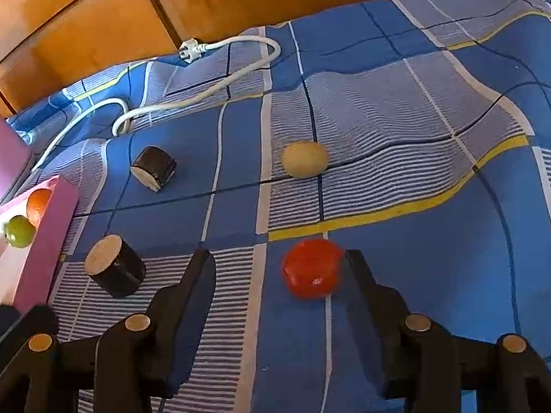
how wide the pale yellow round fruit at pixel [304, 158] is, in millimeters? In reality, the pale yellow round fruit at pixel [304, 158] is 30 millimeters wide.
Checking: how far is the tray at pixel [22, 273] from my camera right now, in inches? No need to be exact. The distance from the camera to the tray at pixel [22, 273] is 7 inches.
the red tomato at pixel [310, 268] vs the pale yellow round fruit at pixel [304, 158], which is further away Between the red tomato at pixel [310, 268] and the pale yellow round fruit at pixel [304, 158], the object deeper in the scene is the pale yellow round fruit.
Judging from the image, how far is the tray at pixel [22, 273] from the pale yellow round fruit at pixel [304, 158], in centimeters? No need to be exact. distance from the tray at pixel [22, 273] to the pale yellow round fruit at pixel [304, 158] is roughly 22 centimeters
